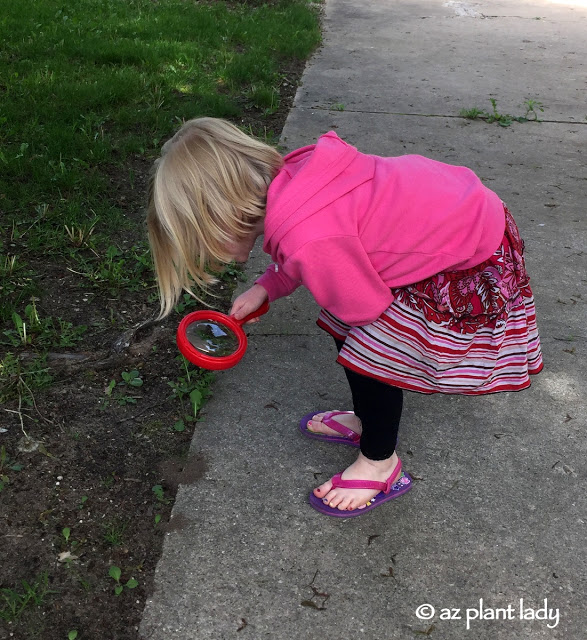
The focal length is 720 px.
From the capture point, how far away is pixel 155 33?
6.07 m

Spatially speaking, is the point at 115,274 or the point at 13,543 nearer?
the point at 13,543

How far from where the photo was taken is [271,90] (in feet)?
17.2

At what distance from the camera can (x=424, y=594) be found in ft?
6.21

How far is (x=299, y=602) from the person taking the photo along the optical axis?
186cm

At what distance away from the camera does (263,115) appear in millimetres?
4926

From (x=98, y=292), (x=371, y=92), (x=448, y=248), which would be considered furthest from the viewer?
(x=371, y=92)

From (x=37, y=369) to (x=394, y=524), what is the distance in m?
1.37

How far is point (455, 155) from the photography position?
449 centimetres

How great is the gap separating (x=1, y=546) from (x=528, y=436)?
5.49ft

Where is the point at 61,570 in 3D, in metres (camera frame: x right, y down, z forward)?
(-0.62, 0.67, 1.92)

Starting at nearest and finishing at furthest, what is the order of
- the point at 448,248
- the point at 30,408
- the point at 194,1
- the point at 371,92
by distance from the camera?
the point at 448,248 < the point at 30,408 < the point at 371,92 < the point at 194,1

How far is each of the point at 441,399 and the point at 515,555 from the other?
70cm

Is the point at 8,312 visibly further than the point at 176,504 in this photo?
Yes

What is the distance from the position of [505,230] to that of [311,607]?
1158 millimetres

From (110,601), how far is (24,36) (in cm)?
504

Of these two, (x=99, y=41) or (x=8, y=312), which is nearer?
(x=8, y=312)

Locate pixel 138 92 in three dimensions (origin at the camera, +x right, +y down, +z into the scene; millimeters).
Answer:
(-1034, -1518, 4809)

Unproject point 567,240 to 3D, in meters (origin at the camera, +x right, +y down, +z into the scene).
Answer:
(1.37, -0.40, 3.60)

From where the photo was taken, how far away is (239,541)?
2.02 metres

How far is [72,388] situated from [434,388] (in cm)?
130

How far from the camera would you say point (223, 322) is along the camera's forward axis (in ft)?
7.65

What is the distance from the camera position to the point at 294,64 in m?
6.12
